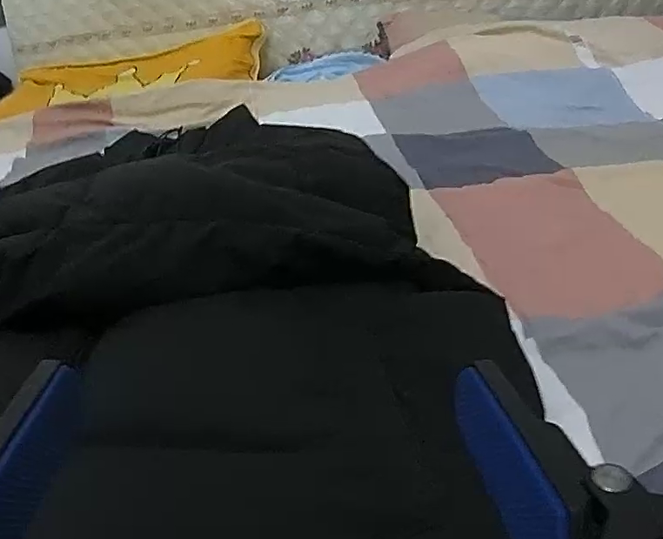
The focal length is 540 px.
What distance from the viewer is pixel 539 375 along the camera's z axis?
34.2 cm

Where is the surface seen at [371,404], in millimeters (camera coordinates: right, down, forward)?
(23, 75, 293)

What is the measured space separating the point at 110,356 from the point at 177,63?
0.807 meters

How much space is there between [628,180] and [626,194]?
3.9 centimetres

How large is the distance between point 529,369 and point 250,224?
208 mm

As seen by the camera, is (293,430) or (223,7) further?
(223,7)

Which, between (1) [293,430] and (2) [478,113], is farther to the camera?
(2) [478,113]

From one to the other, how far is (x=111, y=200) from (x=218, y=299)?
10.7cm

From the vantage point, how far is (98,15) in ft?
3.659

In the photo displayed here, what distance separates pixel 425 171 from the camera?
2.064 ft

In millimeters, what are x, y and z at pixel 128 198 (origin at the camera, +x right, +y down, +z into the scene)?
(-145, -50, 363)

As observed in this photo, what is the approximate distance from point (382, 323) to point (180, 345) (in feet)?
0.438

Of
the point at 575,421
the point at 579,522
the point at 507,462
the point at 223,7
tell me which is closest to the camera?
the point at 579,522

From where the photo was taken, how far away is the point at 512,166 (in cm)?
61.9

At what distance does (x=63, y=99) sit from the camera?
36.56 inches

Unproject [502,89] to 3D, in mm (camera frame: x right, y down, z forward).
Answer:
(281, -281, 797)

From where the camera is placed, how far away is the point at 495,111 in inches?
29.87

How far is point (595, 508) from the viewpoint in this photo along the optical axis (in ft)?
0.238

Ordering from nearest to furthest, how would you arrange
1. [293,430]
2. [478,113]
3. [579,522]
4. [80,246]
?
[579,522] < [293,430] < [80,246] < [478,113]

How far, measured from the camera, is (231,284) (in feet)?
1.227

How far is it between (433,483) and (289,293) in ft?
0.602

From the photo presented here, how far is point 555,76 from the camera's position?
80.1 centimetres

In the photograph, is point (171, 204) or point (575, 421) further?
point (171, 204)
